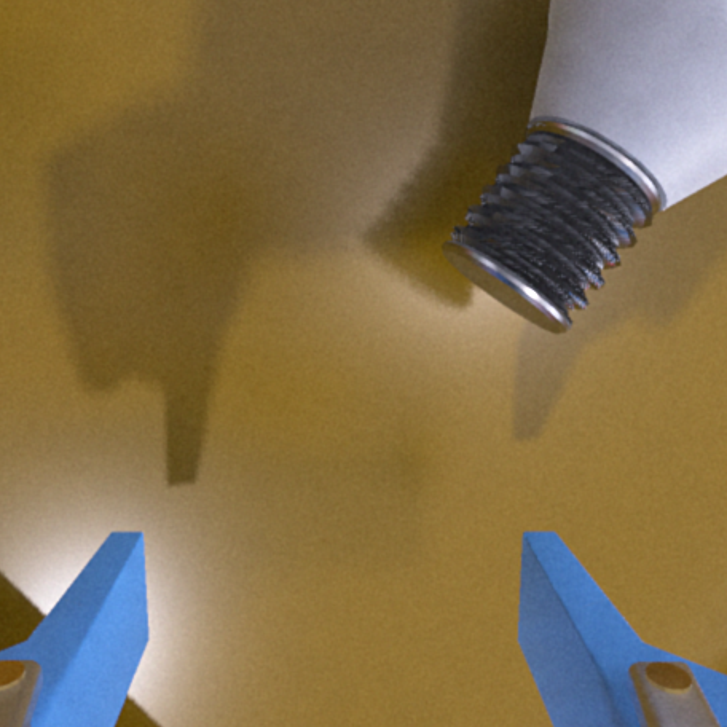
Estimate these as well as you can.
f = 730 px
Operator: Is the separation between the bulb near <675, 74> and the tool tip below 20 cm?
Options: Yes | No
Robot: Yes
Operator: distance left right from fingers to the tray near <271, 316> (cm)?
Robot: 1.2 cm left
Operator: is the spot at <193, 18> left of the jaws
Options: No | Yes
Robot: Yes
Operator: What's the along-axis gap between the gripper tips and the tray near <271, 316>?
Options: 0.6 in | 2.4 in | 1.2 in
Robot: 1.2 in
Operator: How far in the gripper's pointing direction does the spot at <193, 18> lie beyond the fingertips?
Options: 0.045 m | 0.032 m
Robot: 0.032 m
